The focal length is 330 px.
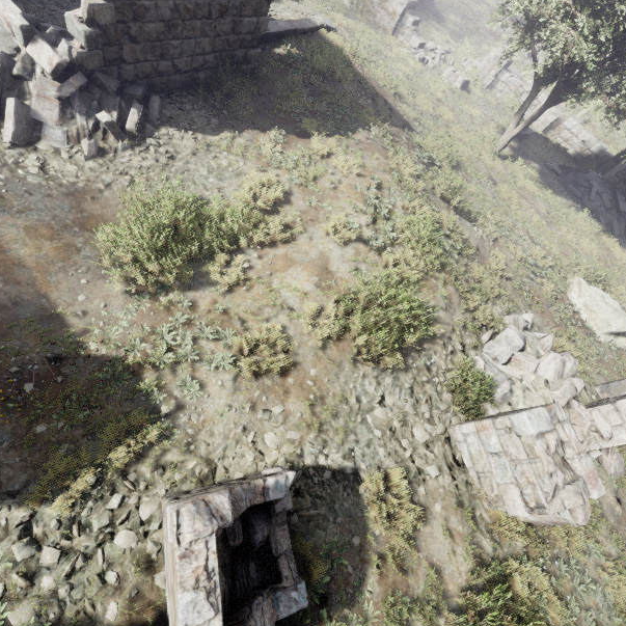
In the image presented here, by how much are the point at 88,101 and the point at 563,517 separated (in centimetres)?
1120

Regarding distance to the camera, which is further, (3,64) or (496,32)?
(496,32)

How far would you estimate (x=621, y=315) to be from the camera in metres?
10.3

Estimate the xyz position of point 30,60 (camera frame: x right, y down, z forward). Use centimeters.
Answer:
(-554, -495, 633)

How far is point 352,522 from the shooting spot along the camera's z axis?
460 cm

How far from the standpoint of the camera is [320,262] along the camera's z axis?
21.8 feet

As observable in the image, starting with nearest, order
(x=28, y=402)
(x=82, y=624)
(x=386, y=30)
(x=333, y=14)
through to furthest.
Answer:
(x=82, y=624), (x=28, y=402), (x=333, y=14), (x=386, y=30)

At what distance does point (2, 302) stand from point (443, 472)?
7115 millimetres

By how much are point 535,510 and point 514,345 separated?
340 cm

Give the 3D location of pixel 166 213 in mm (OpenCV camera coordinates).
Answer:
(-2711, -1850, 6075)

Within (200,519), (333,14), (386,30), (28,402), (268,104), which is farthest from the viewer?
(386,30)

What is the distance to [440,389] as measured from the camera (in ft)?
20.6

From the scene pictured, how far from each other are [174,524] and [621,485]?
8.70 metres

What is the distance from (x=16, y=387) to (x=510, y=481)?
273 inches

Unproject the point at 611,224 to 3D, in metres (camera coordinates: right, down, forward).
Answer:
(14.23, -4.22, 15.88)

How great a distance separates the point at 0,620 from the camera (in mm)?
3116

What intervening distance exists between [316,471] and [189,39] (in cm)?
995

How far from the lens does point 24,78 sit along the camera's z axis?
623cm

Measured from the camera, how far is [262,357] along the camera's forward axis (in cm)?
524

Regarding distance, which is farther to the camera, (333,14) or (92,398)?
(333,14)

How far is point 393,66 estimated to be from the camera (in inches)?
666

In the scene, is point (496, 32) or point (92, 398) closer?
point (92, 398)

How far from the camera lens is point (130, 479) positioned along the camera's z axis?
4.08 m
